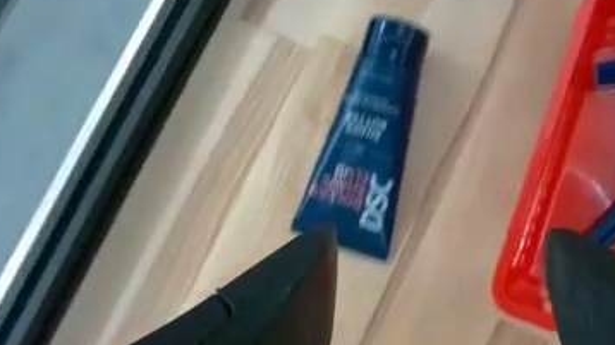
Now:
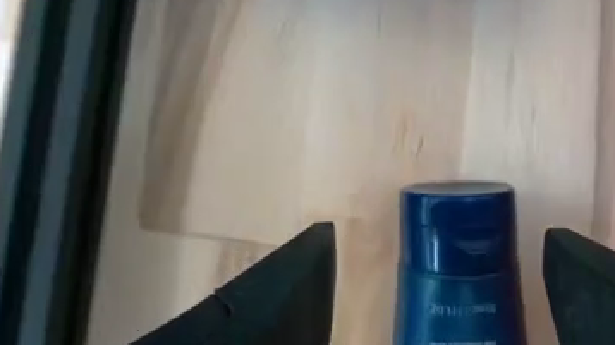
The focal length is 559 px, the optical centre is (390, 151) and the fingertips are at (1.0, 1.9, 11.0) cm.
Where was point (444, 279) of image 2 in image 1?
[375, 60]
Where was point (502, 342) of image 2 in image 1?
[394, 104]
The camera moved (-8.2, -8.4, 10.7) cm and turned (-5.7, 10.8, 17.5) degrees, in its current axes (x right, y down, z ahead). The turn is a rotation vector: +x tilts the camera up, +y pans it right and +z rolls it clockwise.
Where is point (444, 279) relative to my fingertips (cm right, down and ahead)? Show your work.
In image 1: (375, 60)
Lens distortion: small
With the camera's turn undone = (375, 60) rotated by (5.7, -10.8, -17.5) degrees = (231, 25)
Shift in y = 25 − 279 = -254 px
Pixels from centre = 25 − 151 = -126 px
Depth = (focal length × move down − pixels from centre × move ahead) ÷ shift = (559 × (-8.4) − (-126) × 10.7) ÷ (-254) = (-4695.6 − (-1348.2)) ÷ (-254) = -3347.4 ÷ (-254) = 13.2 cm
Right of the camera = (x − centre x) × depth ÷ focal length = (444 − 390) × 13.2 ÷ 559 = 1.3 cm
Down from the camera = (y − centre y) × depth ÷ focal length = (279 − 151) × 13.2 ÷ 559 = 3.0 cm
Offset = (right, down, depth) − fingertips = (1.3, 3.0, 13.2) − (1.0, 1.9, 11.0) = (0.3, 1.1, 2.2) cm
Between the fingers? no
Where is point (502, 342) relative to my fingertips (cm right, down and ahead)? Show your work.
In image 1: (394, 104)
Lens distortion: small
With the camera's turn undone = (394, 104) rotated by (5.7, -10.8, -17.5) degrees = (265, 64)
Shift in y = 64 − 342 = -278 px
Pixels from centre = 64 − 151 = -87 px
Depth = (focal length × move down − pixels from centre × move ahead) ÷ shift = (559 × (-8.4) − (-87) × 10.7) ÷ (-278) = (-4695.6 − (-930.9)) ÷ (-278) = -3764.7 ÷ (-278) = 13.5 cm
Right of the camera = (x − centre x) × depth ÷ focal length = (502 − 390) × 13.5 ÷ 559 = 2.7 cm
Down from the camera = (y − centre y) × depth ÷ focal length = (342 − 151) × 13.5 ÷ 559 = 4.6 cm
Offset = (right, down, depth) − fingertips = (2.7, 4.6, 13.5) − (1.0, 1.9, 11.0) = (1.7, 2.7, 2.5) cm
Between the fingers? no
